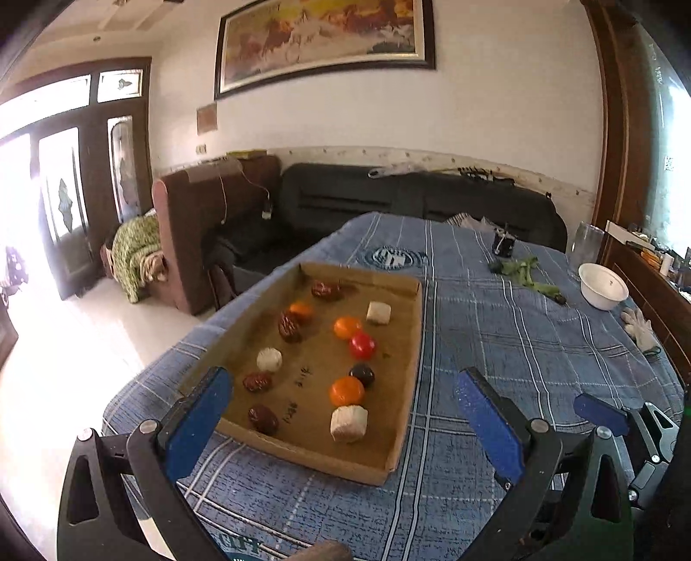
Operator: Need the closer of point x=433, y=168 and the shallow cardboard tray seen at x=413, y=345 to the camera.
Robot: The shallow cardboard tray seen at x=413, y=345.
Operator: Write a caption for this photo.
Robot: Robot grippers reach over a blue-covered surface in a bright living room.
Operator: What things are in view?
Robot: A shallow cardboard tray of small round and oval items, a blue patterned cloth, a white bowl, a clear pitcher, sofas, a framed picture, a door and black gripper jaws with blue pads.
Operator: Between point x=245, y=504 and point x=559, y=218, what's closest to the camera?
Robot: Point x=245, y=504.
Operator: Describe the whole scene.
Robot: Black gripper jaws with blue pads extend over a surface covered in a blue cloth with pale lines, where a shallow box holds small red, orange, white and dark items. A white bowl and a clear pitcher sit toward the right. Behind are a dark sofa, a brownish-red seat, a large framed picture and a bright open doorway on the left.
Operator: What depth would a depth sensor at the camera report for the dark plum seen at x=361, y=373?
Robot: 0.258 m.
